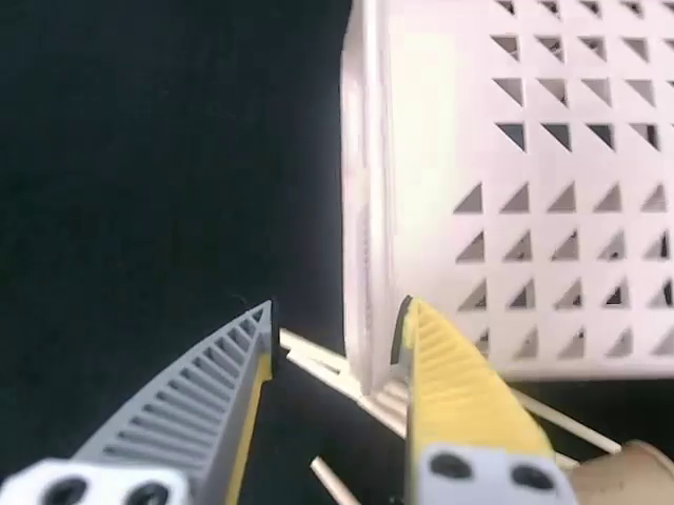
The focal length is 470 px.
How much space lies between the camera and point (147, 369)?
21.1cm

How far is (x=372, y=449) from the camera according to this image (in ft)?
0.708

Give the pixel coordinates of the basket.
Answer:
(527, 158)

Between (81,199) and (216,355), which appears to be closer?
(216,355)

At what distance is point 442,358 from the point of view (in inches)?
4.27

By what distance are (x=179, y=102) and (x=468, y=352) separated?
174mm

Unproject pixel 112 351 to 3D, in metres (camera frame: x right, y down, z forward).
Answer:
(-0.098, 0.043, 0.210)

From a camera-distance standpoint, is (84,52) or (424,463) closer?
(424,463)

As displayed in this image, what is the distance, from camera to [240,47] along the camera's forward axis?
8.73 inches

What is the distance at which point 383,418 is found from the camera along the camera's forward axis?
21.2cm

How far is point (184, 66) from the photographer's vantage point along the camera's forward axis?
0.719 ft

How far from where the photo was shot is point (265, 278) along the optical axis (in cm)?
21.6

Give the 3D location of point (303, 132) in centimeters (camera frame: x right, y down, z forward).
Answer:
(-1.5, -5.7, 22.1)

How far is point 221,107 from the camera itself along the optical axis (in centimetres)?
21.9

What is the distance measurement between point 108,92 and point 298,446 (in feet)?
0.594

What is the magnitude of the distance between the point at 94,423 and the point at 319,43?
0.653ft

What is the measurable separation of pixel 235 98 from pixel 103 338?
123mm
